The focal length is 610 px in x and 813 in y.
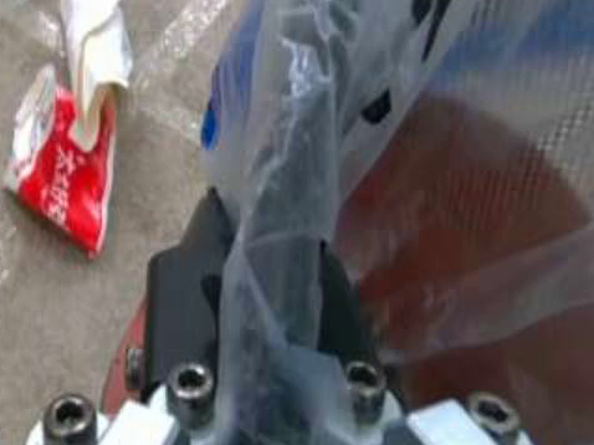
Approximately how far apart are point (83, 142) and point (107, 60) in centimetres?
7.2

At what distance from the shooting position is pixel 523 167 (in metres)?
0.198

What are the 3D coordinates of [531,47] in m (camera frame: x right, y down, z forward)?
(0.062, -0.035, 0.178)

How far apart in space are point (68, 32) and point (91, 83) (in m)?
0.130

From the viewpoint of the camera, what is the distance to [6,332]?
0.465 meters

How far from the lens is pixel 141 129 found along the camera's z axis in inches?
25.84

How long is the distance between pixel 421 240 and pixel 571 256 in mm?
45

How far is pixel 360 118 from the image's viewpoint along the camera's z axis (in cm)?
12.9

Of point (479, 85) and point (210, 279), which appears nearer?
point (210, 279)

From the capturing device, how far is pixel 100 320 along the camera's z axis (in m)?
0.506

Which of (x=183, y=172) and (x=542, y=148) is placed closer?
(x=542, y=148)

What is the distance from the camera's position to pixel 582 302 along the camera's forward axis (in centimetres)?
20.8

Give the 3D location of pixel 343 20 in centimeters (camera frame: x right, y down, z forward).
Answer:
(0.8, -2.7, 11.2)

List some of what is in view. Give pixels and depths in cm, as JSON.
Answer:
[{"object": "trash bin", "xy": [329, 41], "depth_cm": 11.0}]

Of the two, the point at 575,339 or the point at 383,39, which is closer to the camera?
the point at 383,39

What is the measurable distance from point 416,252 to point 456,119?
0.115 ft

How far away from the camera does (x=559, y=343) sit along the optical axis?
21.2 centimetres

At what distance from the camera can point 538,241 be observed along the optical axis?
205 mm
